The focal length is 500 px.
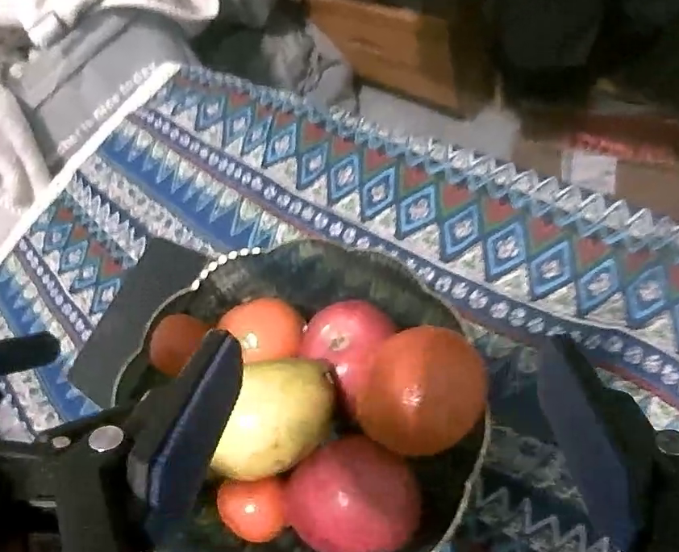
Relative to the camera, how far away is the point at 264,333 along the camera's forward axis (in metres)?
0.310

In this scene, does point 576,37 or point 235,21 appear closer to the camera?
point 576,37

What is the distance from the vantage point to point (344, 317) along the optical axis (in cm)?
29.2

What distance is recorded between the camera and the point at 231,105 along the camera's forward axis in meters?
0.469

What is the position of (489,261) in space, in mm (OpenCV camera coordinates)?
(103, -9, 333)

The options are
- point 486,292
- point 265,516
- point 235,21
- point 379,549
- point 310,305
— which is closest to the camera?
point 379,549

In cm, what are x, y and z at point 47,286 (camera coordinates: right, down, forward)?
(-30.4, 2.0, 45.5)

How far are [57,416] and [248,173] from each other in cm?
27.4

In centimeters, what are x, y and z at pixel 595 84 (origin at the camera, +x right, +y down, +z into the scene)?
(41.2, -30.3, 68.5)

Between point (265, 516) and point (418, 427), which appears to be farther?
point (265, 516)

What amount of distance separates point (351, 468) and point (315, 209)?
22.9 cm

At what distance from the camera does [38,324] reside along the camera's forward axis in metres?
0.434

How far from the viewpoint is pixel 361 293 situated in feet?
1.187

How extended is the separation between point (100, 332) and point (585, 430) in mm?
411

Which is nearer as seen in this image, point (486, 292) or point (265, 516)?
point (265, 516)

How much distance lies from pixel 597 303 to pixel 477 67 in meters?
0.629

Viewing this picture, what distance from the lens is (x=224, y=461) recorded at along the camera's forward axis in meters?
0.237

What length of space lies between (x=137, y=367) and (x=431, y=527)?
0.224m

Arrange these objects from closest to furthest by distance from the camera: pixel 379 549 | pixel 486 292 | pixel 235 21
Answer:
pixel 379 549
pixel 486 292
pixel 235 21

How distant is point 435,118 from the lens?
2.939 ft

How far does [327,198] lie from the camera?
0.403 metres

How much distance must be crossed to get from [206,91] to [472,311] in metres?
0.358

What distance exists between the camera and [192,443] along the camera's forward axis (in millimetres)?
86
